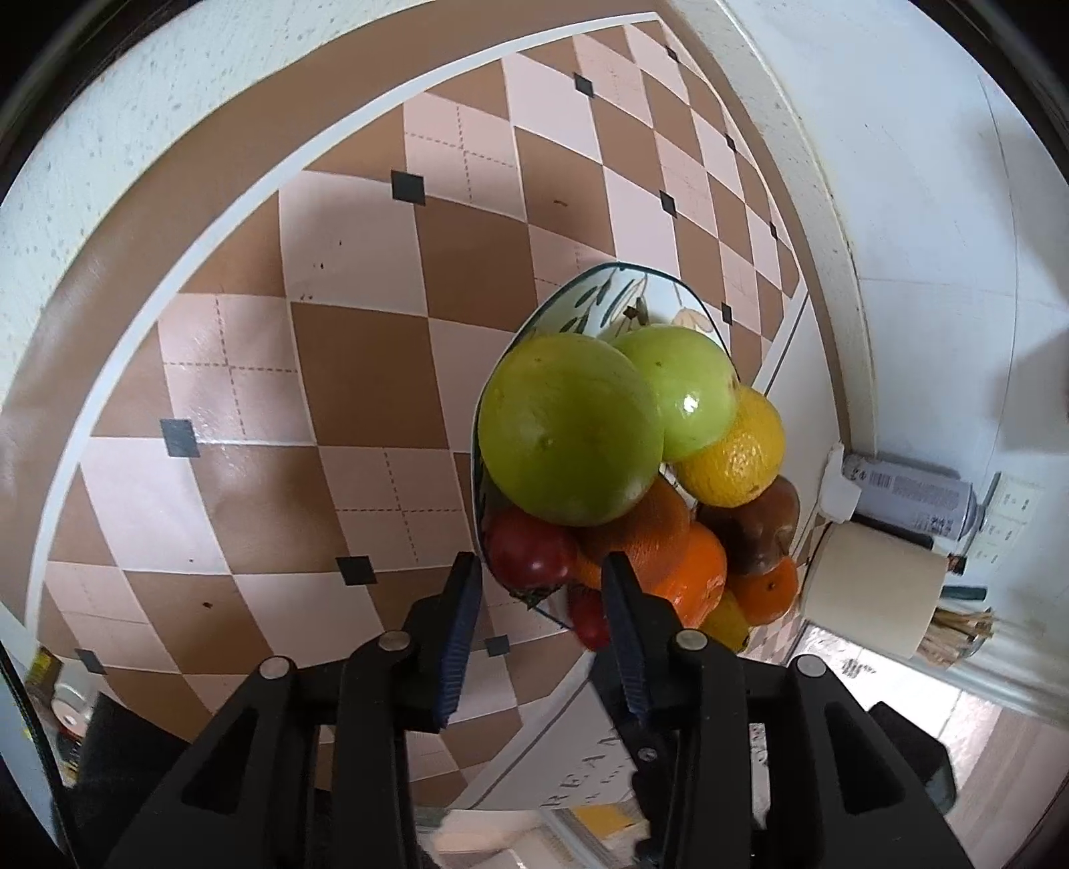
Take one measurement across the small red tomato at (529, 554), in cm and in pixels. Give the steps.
True size ~ 3.1 cm
Edge pixels: (485, 535), (569, 573)
Size in pixels = sqrt((569 - 485)**2 + (573 - 535)**2) = 92 px
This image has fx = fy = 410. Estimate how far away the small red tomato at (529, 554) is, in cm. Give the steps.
Distance from the camera = focal length * true size / size in pixels = 410 * 3.1 / 92 = 13.8 cm
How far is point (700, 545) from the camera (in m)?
0.179
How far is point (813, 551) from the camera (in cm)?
45.3
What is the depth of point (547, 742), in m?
0.229
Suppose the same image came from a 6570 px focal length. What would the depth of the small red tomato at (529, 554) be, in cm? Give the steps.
Distance from the camera = focal length * true size / size in pixels = 6570 * 3.1 / 92 = 221.4 cm
